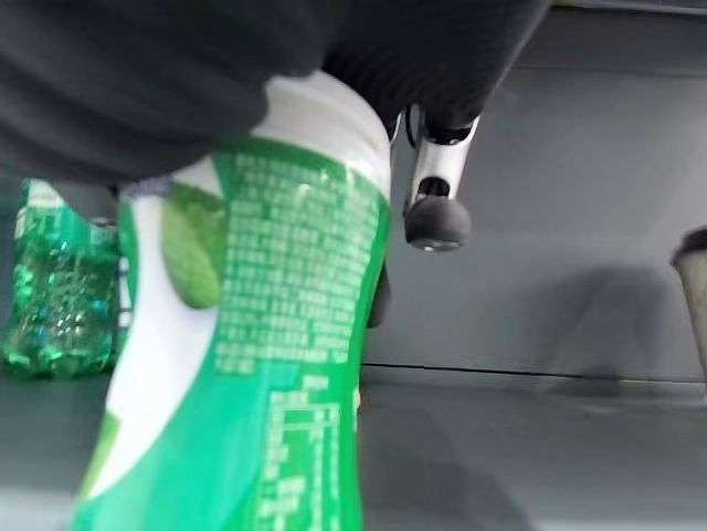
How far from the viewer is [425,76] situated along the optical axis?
0.073m

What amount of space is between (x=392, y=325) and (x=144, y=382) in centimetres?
25.8

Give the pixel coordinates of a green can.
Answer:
[254, 365]

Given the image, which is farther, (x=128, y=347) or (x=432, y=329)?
(x=432, y=329)

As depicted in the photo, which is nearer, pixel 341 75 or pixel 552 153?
pixel 341 75

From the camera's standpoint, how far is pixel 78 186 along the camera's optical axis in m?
0.080

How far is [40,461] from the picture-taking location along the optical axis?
0.351ft

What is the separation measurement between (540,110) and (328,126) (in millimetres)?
341

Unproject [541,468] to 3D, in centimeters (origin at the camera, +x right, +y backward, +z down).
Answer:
(7.7, -13.1, 7.0)

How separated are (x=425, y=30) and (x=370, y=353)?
25.5cm

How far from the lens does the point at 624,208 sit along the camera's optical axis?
308 millimetres

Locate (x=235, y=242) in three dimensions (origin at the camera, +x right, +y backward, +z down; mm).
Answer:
(-16, -55, -6)

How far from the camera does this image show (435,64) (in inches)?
2.74

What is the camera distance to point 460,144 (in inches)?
4.40

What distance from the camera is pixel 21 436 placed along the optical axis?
12.7 cm

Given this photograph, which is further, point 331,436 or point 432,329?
point 432,329

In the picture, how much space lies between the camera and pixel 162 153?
5.3 cm

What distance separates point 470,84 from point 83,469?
14.5 centimetres
